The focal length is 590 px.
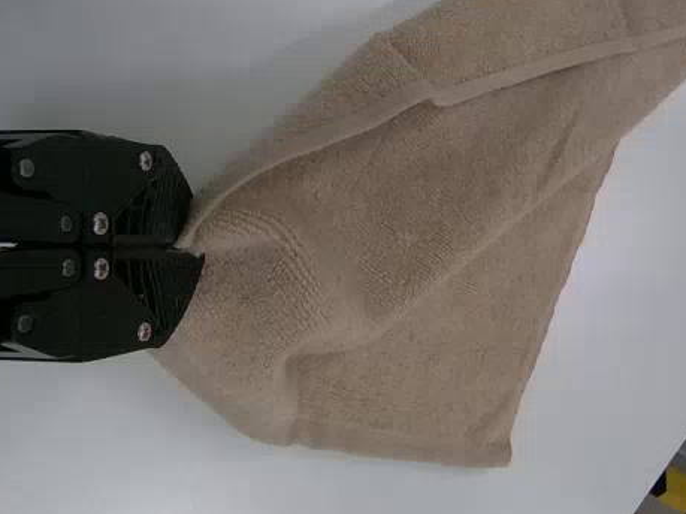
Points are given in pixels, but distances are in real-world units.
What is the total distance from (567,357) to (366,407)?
0.574 feet

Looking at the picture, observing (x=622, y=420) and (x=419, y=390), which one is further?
(x=622, y=420)

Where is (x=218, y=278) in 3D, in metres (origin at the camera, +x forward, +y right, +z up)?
(0.263, -0.053, -0.009)

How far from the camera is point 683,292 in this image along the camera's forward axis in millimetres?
499

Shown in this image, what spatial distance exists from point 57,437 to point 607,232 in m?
0.36

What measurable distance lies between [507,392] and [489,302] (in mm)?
67

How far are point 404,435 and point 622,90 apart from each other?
26.9cm

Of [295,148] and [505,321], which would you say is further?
[505,321]

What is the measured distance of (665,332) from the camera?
0.49 metres

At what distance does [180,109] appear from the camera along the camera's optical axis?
0.26 m

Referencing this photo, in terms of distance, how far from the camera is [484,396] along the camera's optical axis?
1.233 feet

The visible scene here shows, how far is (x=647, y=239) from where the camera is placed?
448 mm

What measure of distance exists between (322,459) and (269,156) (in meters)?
0.16

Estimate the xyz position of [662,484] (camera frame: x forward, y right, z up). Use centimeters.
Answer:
(208.1, 118.1, -84.8)

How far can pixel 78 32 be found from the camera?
234 mm

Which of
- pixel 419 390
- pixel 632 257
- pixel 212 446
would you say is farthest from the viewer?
pixel 632 257

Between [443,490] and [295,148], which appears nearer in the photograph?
[295,148]

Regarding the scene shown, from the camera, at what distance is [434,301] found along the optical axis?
1.110 ft

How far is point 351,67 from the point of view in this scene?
0.29m

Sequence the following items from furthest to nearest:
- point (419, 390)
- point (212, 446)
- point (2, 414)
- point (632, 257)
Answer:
point (632, 257)
point (419, 390)
point (212, 446)
point (2, 414)

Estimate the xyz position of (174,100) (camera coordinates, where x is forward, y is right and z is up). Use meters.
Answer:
(0.257, -0.072, 0.067)

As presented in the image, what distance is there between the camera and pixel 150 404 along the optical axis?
0.27 meters

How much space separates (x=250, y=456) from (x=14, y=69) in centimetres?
19.9
